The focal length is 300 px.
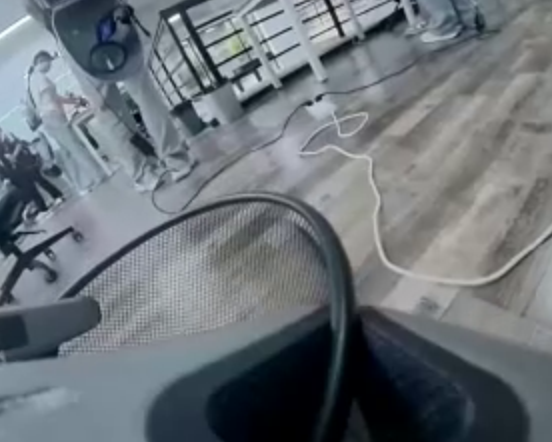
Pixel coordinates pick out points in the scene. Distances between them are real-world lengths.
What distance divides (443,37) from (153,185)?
1.90 m

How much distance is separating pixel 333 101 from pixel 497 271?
120.4 centimetres

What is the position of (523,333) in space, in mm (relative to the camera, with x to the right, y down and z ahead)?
(287, 153, 292)

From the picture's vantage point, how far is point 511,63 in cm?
75.9

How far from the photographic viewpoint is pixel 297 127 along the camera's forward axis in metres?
1.33

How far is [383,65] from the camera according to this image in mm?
1491

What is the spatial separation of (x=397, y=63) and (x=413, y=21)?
3.678ft

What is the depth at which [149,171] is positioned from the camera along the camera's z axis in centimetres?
171.4

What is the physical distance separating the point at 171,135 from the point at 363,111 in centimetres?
102.7

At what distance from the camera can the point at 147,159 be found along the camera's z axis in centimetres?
168.7

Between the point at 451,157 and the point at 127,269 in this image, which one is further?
the point at 451,157

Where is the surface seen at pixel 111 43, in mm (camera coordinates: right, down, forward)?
(-776, -741, 1170)

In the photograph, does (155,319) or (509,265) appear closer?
(155,319)

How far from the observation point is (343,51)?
2467 mm

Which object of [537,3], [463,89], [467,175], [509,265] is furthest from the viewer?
[537,3]

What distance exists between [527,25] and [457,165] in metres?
1.20

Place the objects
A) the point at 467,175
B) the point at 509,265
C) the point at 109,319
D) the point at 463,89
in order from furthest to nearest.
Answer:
the point at 463,89 → the point at 467,175 → the point at 509,265 → the point at 109,319

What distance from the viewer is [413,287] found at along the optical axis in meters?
0.44

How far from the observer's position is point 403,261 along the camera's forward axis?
48.5 centimetres

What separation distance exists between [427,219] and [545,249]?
219 millimetres

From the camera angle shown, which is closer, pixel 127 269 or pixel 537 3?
pixel 127 269

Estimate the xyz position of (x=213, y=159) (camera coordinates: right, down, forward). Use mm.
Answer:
(-346, -325, 1633)

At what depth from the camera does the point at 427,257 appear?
1.518ft
